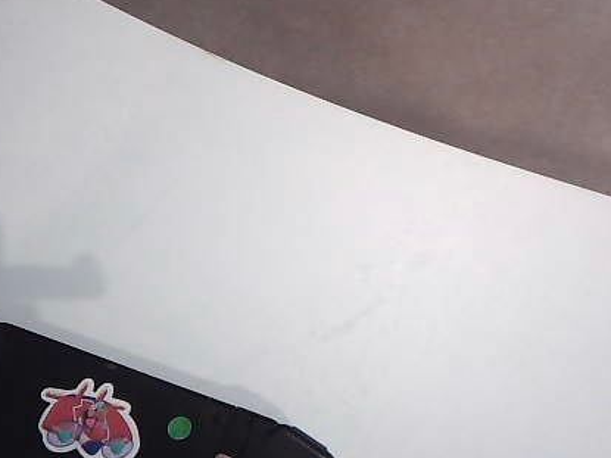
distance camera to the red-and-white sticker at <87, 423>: 28.9 cm.
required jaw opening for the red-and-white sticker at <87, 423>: 3.0 cm.
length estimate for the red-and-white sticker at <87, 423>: 4.2 cm.
